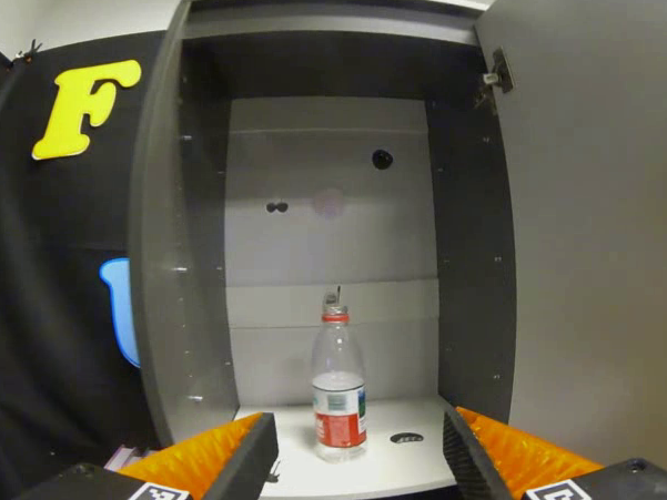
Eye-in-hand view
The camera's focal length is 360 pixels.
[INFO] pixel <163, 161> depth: 32.3 centimeters.
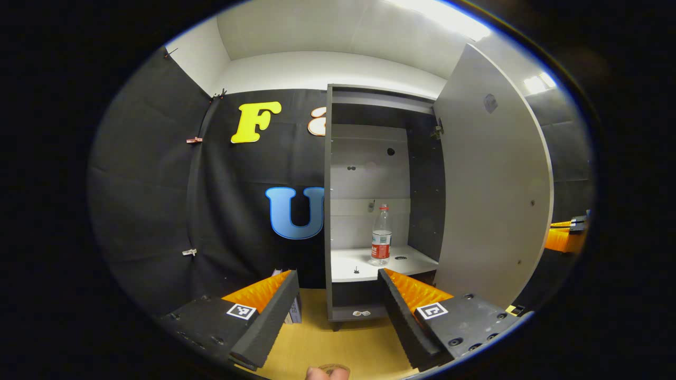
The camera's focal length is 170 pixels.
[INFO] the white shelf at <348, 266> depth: 51.8 centimeters.
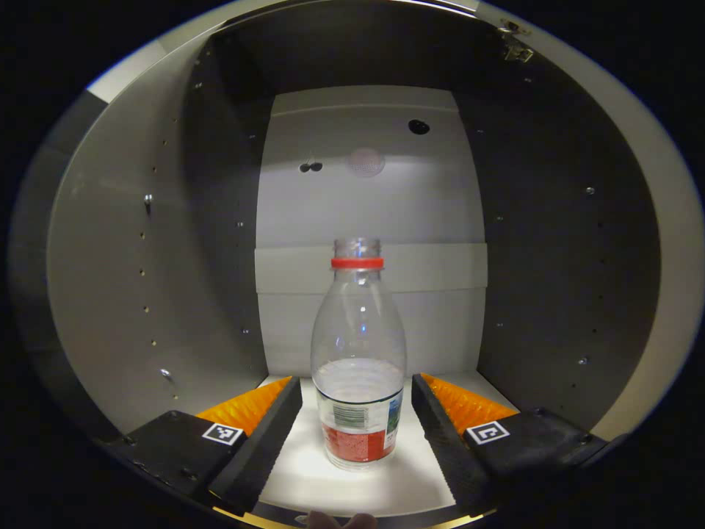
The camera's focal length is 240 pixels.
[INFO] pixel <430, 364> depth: 33.1 centimeters.
